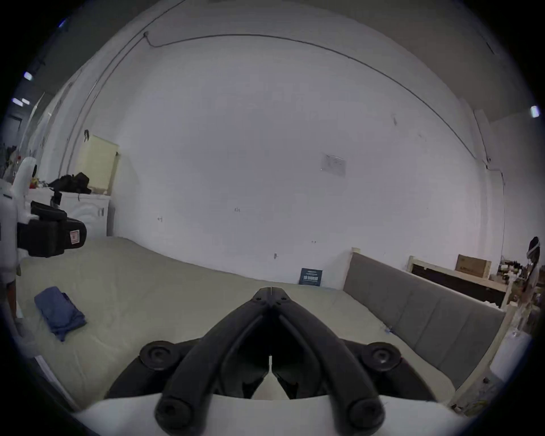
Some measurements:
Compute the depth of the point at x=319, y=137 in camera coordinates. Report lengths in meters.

1.185 meters or so.

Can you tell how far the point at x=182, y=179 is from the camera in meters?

Close to 1.108 meters.

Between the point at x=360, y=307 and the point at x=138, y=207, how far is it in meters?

They're about 1.810 meters apart.

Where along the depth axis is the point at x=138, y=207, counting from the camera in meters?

Approximately 1.084 meters.

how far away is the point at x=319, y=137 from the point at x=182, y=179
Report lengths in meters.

Somewhere around 1.146 meters.

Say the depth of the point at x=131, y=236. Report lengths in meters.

1.076 meters, roughly.

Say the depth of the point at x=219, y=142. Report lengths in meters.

Approximately 1.121 meters.

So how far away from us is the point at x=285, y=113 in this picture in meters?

Roughly 1.159 meters from the viewpoint.

